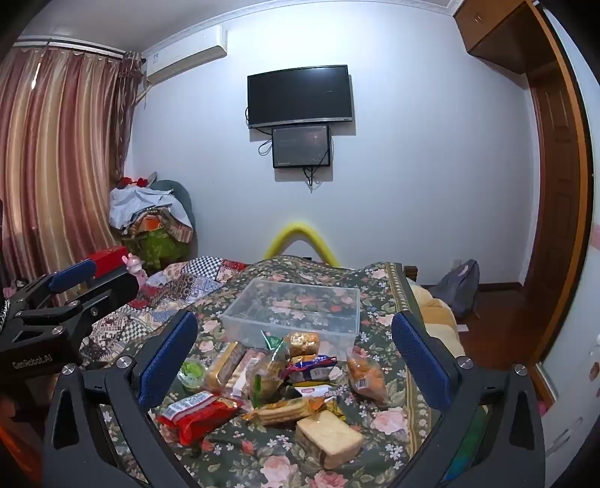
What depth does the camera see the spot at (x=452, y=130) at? about 1.22 meters
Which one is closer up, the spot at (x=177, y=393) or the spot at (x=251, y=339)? the spot at (x=177, y=393)
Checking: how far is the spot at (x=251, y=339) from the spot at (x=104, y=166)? about 2.08 meters
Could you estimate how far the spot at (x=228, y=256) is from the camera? about 1.90 meters
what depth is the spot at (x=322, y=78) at about 1.26 meters
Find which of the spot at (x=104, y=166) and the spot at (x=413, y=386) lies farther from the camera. the spot at (x=104, y=166)
